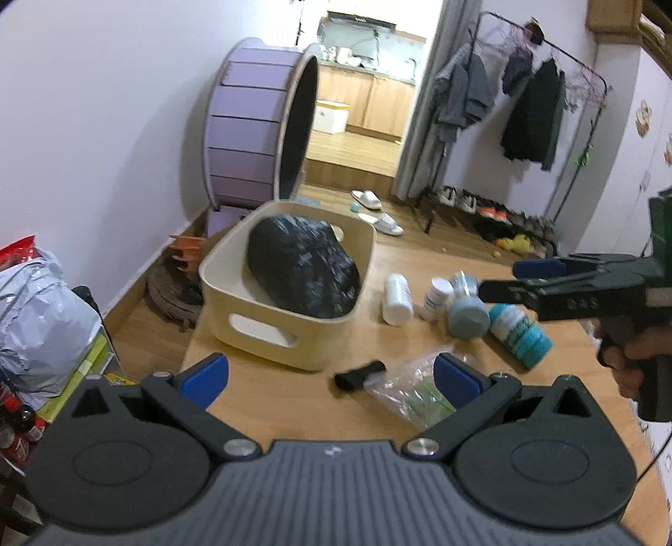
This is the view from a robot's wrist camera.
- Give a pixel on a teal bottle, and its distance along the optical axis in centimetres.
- column 521, row 331, 31 cm
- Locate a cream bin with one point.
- column 269, row 336
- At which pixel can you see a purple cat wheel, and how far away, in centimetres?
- column 261, row 130, 90 cm
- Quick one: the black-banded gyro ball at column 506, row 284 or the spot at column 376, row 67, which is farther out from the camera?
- I don't see any black-banded gyro ball in this image.
